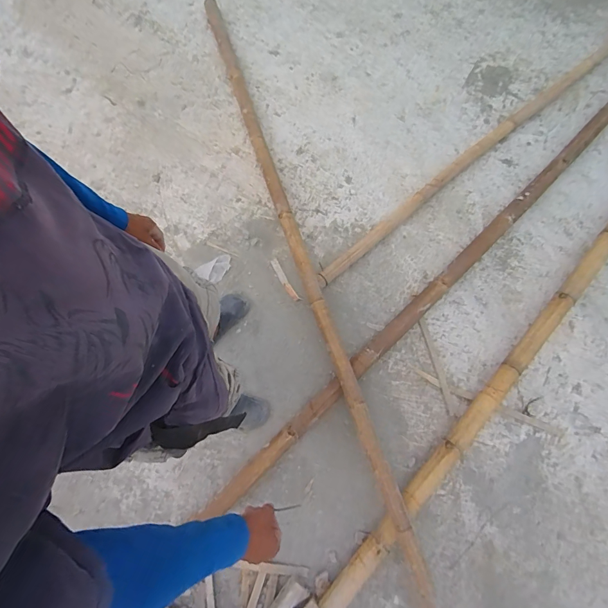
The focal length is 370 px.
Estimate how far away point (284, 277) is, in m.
1.444
